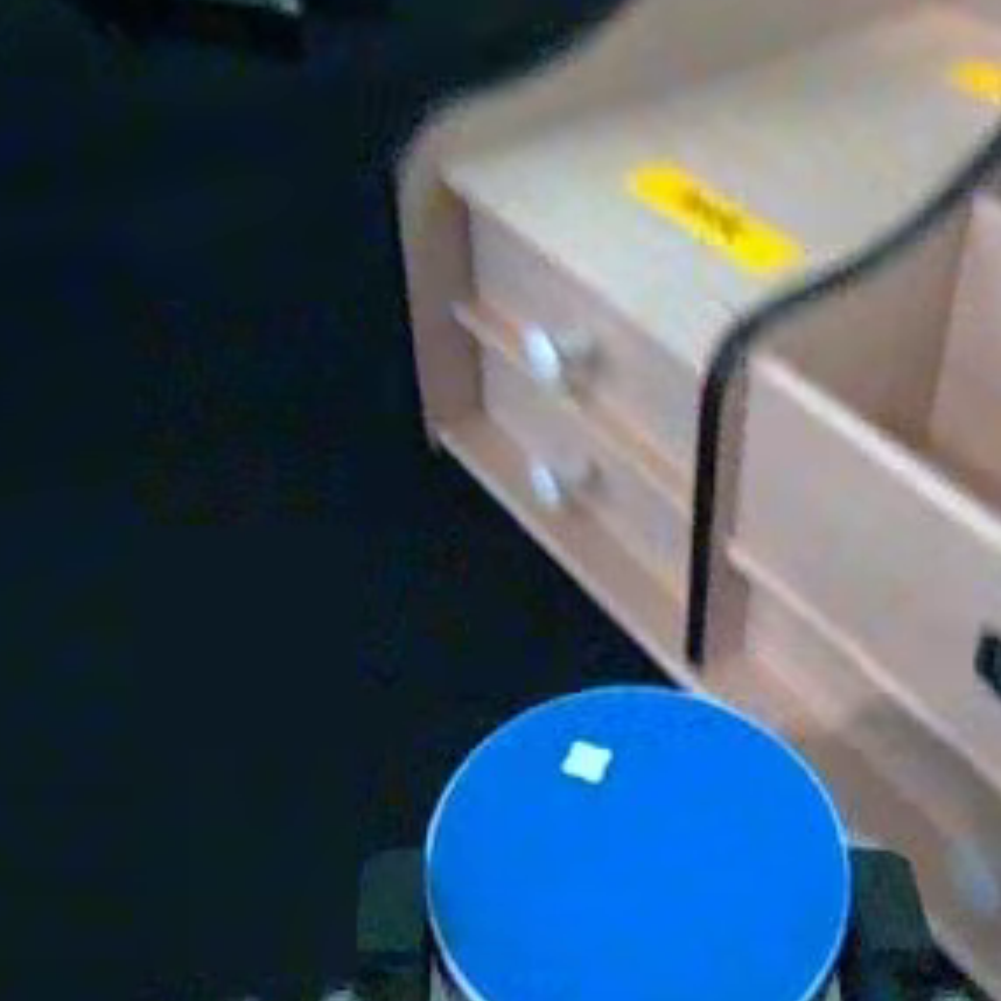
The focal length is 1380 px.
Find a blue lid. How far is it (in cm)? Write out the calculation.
Pixel: (638, 890)
Opposite edges: (428, 876), (848, 876)
Apparent size = 848 - 428 = 420 px
Real size ≈ 4.7 cm
Depth = focal length × real size / apparent size = 1380 × 4.7 / 420 = 15.4 cm
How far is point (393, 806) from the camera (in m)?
0.29
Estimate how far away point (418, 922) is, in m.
0.15
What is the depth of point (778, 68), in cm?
36.9
